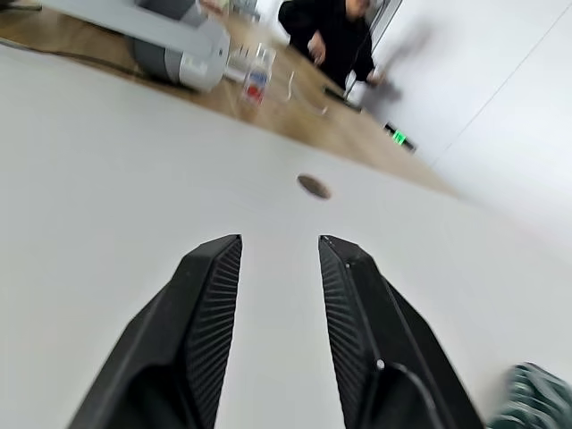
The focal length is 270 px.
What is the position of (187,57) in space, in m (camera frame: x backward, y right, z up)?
(-0.316, -0.118, 0.200)

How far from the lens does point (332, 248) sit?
80 mm

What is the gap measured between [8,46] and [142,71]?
0.127 metres

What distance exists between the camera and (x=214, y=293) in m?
0.066

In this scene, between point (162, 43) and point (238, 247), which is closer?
point (238, 247)

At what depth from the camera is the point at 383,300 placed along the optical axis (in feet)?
0.202

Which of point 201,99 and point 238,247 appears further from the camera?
point 201,99

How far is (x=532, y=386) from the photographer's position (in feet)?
0.736

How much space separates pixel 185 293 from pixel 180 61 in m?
0.347

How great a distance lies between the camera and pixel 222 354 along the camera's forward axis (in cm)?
7.2

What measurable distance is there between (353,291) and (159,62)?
0.367 meters

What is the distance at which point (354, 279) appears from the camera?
0.065 meters

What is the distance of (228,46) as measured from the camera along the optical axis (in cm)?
35.9

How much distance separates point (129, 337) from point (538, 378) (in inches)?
13.06

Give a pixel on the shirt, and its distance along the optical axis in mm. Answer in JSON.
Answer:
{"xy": [536, 397], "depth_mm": 217}

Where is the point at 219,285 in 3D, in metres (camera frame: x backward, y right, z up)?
(-0.069, -0.018, -0.014)

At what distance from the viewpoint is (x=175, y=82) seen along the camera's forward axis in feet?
1.130
